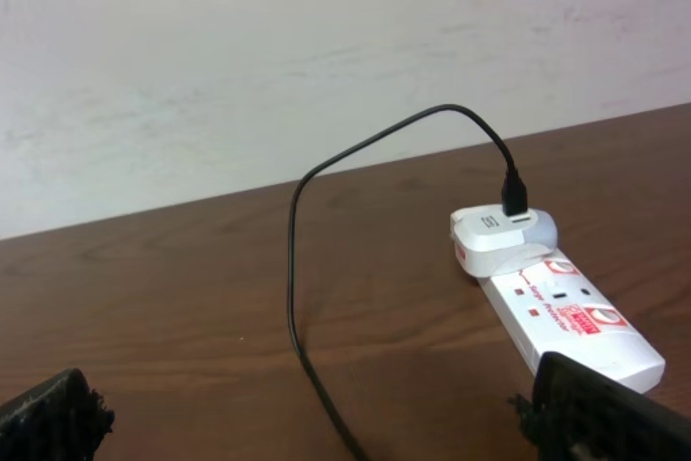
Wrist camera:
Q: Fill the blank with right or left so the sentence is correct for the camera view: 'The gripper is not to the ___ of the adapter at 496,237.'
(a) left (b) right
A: (b)
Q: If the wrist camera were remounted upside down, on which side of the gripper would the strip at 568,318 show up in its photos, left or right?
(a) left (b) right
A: (a)
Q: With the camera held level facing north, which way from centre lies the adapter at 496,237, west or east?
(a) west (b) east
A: (b)
